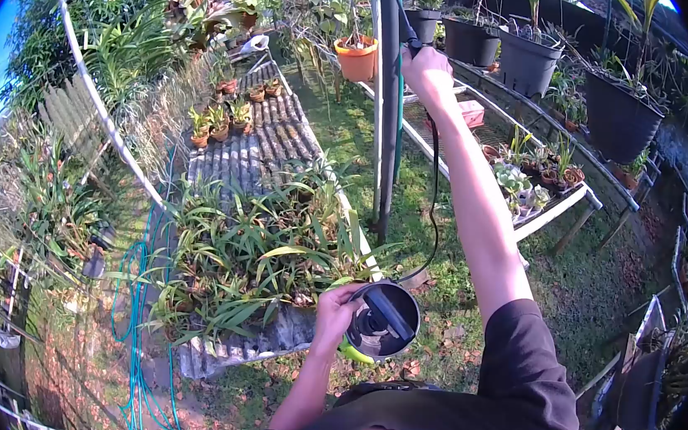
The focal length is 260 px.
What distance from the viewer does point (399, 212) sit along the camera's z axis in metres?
1.954

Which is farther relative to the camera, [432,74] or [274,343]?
[274,343]

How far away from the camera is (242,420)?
3.362 feet

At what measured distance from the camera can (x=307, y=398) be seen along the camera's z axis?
35.0 cm

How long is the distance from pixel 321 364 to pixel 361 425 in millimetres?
162

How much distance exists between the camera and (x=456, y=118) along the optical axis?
0.315 meters

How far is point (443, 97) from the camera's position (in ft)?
1.035

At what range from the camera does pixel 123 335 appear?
121.3 centimetres

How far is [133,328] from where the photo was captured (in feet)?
4.117

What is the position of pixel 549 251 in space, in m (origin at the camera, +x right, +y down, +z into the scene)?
(1.572, 0.286, 1.474)

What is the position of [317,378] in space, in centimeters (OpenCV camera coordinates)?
(-4.4, 28.1, 37.2)

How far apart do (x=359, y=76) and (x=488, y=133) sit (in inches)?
85.51

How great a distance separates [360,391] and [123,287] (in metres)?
2.179

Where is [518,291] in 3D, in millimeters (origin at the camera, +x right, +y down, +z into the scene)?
(213, 94, 249)

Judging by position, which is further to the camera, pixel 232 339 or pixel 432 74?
pixel 232 339

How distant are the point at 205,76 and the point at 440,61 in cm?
253.8

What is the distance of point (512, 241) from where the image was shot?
28.5 centimetres

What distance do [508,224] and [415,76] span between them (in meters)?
0.251

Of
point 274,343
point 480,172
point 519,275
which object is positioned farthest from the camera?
point 274,343

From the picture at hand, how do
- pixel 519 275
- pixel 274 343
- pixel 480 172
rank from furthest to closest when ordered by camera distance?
pixel 274 343
pixel 480 172
pixel 519 275

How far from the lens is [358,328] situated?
46.4 cm

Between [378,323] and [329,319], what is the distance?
4.30 inches

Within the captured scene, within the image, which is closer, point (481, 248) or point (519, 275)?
point (519, 275)
